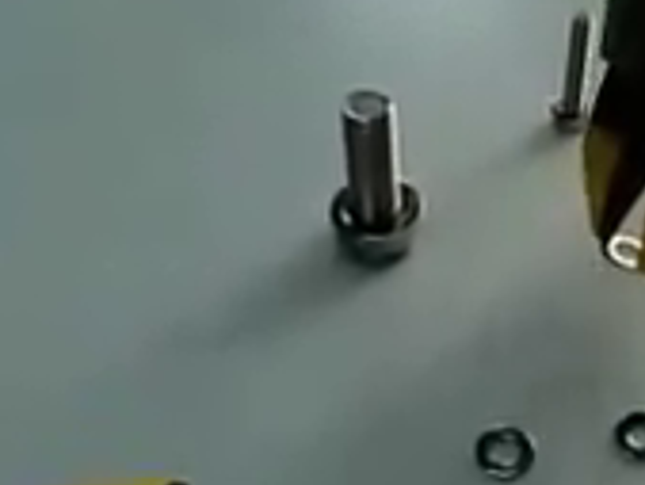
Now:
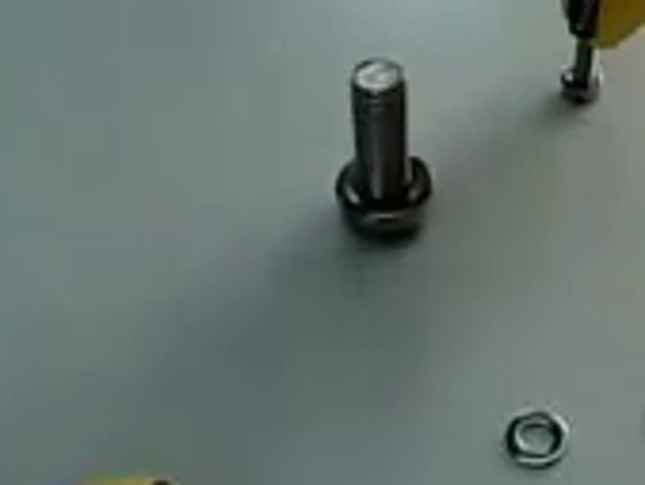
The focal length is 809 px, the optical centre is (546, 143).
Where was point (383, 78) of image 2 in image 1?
[371, 109]
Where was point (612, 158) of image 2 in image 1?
hidden
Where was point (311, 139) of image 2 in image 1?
[313, 164]
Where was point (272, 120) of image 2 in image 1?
[278, 145]
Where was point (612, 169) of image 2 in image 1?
hidden
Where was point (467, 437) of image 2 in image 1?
[442, 450]
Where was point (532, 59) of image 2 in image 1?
[525, 91]
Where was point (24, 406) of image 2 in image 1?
[32, 403]
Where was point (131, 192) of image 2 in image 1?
[142, 209]
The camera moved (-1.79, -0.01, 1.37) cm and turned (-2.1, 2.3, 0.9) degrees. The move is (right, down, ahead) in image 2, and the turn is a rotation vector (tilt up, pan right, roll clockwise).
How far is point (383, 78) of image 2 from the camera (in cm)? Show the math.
In image 1: (371, 109)
Lens distortion: small
With the camera's turn undone = (371, 109) rotated by (2.1, -2.3, -0.9) degrees = (336, 82)
Shift in x = 336 - 383 = -47 px
Pixels from centre = 336 - 546 = -210 px
Depth = (focal length * move right - pixels from centre * move ahead) / shift = (809 * (-1.79) - (-210) * 1.37) / (-47) = (-1448.11 - (-287.7)) / (-47) = -1160.41 / (-47) = 24.7 cm
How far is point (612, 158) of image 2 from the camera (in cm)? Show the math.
In image 1: hidden, so can't triangulate
Depth ~ 33.7 cm
